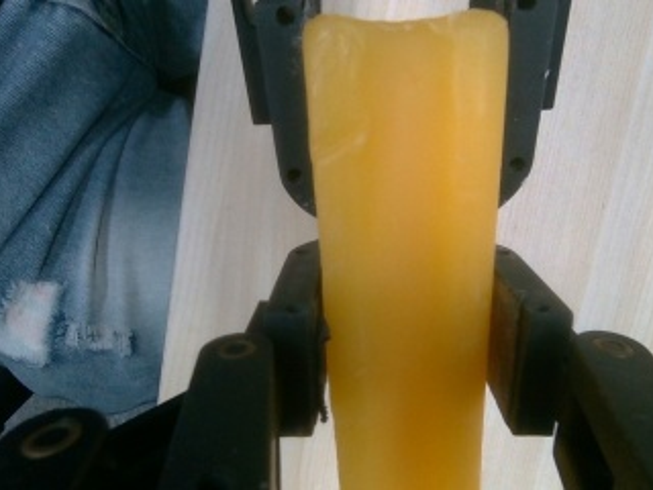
**Question:** So how far away from us is the spot at (15, 145) in this picture?
**Answer:** The distance between the lens and the spot at (15, 145) is 23.4 centimetres.

**Question:** Is the spot at (156, 339) in excess of 10 centimetres from the lens?
**Answer:** yes

**Question:** How do the spot at (84, 282) and the spot at (249, 241) compare, which is closer to the camera?
**Answer:** Looking at the spot at (84, 282) and the spot at (249, 241), what sits nearer the lens is the spot at (249, 241).

**Question:** Work out how far the spot at (13, 43) is from the spot at (156, 339).
**Answer:** The 3D distance between the spot at (13, 43) and the spot at (156, 339) comes to 16.1 centimetres.

**Question:** Estimate the extra distance from the camera to the spot at (60, 321) compared with the spot at (574, 135).
**Answer:** The spot at (60, 321) sits deeper in the scene than the spot at (574, 135), by 5.9 centimetres.

**Question:** Please tell me the depth of the spot at (13, 43) as seen from the camera.
**Answer:** The camera sees the spot at (13, 43) at a depth of 21.8 centimetres.

